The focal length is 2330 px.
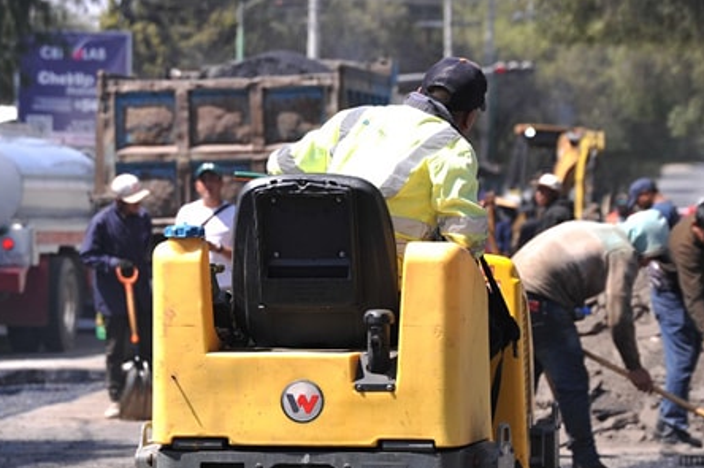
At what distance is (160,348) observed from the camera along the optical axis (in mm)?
6708

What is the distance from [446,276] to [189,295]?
29.5 inches

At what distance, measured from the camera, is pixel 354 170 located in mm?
6897

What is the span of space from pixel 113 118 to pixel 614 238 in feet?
37.6

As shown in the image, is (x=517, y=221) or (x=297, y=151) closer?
(x=297, y=151)

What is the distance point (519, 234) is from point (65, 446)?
10063 millimetres

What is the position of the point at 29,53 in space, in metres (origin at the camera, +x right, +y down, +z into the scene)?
(-5.70, -3.20, 40.94)

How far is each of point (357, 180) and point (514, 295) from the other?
0.98 m

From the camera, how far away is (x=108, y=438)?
643 inches

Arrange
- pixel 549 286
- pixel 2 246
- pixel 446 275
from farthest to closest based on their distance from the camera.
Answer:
1. pixel 2 246
2. pixel 549 286
3. pixel 446 275

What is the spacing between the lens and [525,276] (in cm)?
1265

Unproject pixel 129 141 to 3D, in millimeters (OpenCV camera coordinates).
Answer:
(-2263, -936, 23612)

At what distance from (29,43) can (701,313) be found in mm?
26659

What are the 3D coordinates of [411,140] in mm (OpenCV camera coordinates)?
(175, -276, 6897)

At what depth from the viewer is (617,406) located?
1766 centimetres

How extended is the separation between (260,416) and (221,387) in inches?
5.5

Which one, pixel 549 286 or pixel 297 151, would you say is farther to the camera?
pixel 549 286

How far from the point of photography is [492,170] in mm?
39311

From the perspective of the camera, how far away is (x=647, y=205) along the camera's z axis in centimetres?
2409

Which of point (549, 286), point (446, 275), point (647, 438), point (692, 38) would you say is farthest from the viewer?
point (692, 38)

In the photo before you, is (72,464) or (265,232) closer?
(265,232)

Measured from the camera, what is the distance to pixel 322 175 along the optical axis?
6.57 metres

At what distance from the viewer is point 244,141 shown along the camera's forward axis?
23.0 m
